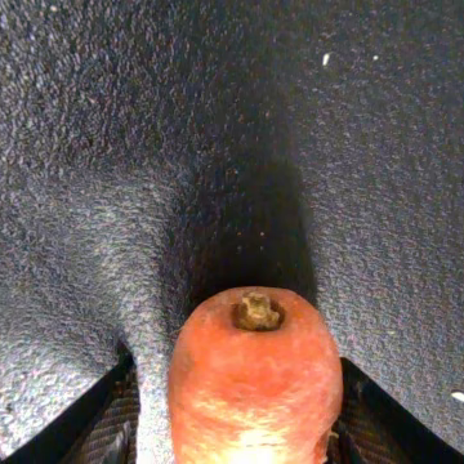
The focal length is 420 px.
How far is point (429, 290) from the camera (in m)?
0.106
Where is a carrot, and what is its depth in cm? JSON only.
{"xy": [254, 392], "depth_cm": 7.2}
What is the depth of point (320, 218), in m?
0.089
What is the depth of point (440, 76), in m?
0.080
